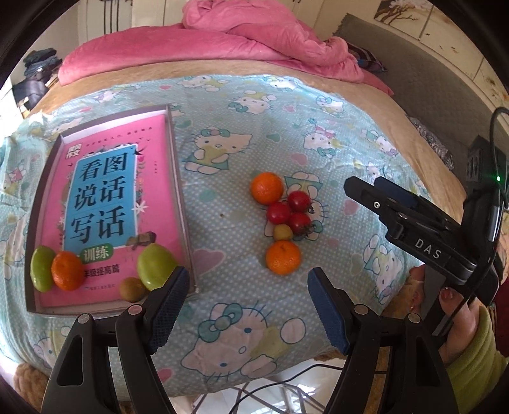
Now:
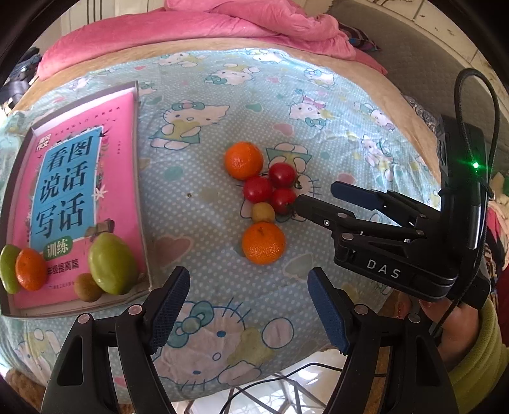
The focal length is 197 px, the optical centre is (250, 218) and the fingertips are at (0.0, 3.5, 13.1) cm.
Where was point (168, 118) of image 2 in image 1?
[198, 143]
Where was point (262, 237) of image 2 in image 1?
[283, 252]
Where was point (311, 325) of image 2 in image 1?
[320, 325]
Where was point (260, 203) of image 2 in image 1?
[280, 224]
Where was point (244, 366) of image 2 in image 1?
[263, 359]
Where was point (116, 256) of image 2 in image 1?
[167, 264]
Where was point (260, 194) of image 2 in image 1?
[280, 217]
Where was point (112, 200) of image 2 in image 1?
[152, 214]
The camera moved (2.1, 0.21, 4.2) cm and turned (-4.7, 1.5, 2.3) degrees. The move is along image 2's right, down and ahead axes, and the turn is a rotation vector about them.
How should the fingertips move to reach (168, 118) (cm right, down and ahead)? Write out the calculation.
Same point in image 1: (198, 143)
Lens distortion: too large to triangulate
Depth by eye ≈ 23.2 cm
Right of the camera ≈ -11.5 cm
Down from the camera ≈ -14.0 cm
From the fingertips = (right, down, depth) − fingertips = (-11.5, -14.0, 23.2) − (0.0, 3.5, 13.1) = (-11.5, -17.5, 10.1) cm
Between the fingers? no
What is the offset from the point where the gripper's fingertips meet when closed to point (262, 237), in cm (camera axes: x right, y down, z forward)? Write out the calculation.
Same point in image 1: (283, 252)
Lens distortion: too large to triangulate
Depth by eye ≈ 16.7 cm
Right of the camera = (x − centre x) × depth ÷ focal length = (262 − 250) × 16.7 ÷ 197 = 1.0 cm
Down from the camera = (y − centre y) × depth ÷ focal length = (237 − 218) × 16.7 ÷ 197 = 1.6 cm
From the fingertips = (right, down, depth) − fingertips = (1.0, 1.6, 16.7) − (0.0, 3.5, 13.1) = (1.0, -1.9, 3.6) cm
Between the fingers? no
